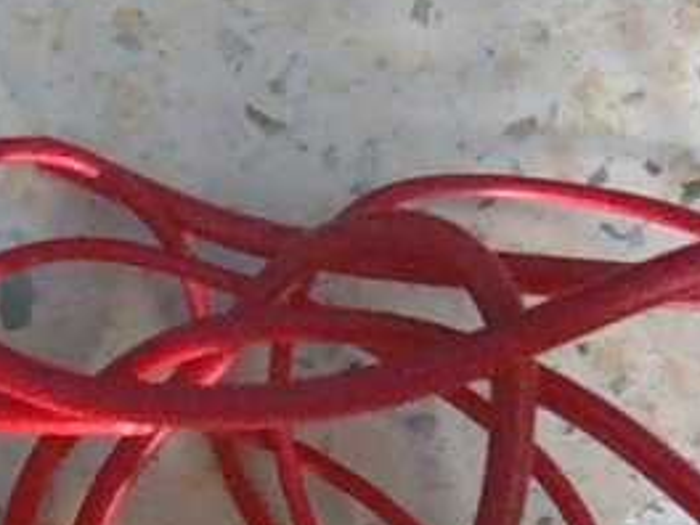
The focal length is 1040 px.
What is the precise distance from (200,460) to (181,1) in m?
0.040

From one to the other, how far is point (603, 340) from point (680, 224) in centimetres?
1.2

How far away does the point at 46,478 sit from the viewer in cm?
8.5

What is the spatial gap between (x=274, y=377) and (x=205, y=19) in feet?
0.104

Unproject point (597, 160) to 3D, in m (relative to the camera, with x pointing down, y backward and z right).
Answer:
(-0.009, -0.099, 0.022)

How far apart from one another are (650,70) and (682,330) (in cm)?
2.4

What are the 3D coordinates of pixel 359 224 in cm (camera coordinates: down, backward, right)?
(-0.3, -7.7, 0.0)

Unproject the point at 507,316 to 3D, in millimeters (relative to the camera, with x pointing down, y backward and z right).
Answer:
(4, -68, 10)

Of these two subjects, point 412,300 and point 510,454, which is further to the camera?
point 412,300

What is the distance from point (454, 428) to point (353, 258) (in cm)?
2.4

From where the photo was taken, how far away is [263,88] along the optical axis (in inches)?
3.65

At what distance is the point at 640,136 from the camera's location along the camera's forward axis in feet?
0.328

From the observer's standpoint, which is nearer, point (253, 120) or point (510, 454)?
point (510, 454)

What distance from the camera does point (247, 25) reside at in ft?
0.303

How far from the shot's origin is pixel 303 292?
0.084 metres

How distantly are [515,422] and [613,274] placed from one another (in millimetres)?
11

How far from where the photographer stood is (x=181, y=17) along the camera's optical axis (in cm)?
9.1

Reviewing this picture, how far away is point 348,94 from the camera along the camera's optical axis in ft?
0.309

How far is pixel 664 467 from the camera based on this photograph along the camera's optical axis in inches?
3.48

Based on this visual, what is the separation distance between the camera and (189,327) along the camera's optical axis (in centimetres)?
7.9
